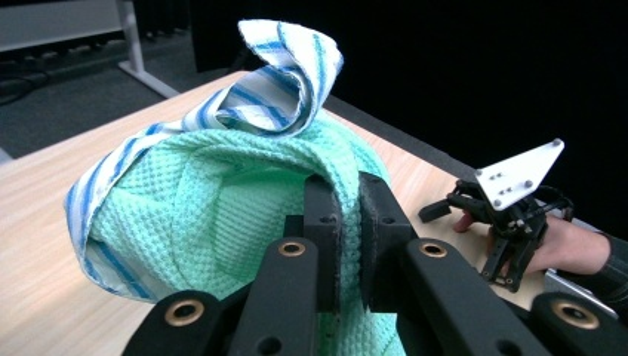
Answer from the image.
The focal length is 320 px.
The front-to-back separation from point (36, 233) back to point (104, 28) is 4 ft.
